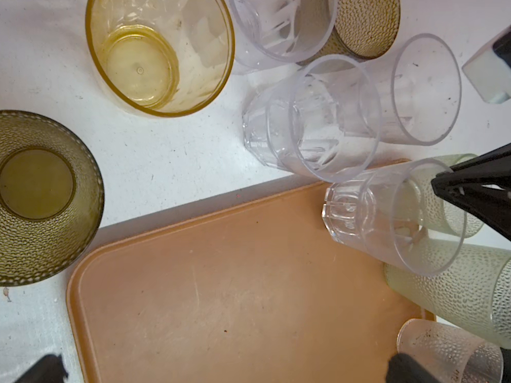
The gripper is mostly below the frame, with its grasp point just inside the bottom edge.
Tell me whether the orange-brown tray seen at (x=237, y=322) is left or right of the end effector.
Right.

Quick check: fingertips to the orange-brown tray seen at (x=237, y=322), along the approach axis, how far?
~166 millimetres.

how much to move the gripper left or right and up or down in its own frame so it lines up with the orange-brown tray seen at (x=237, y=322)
Right: 15 millimetres and down: 162 millimetres.

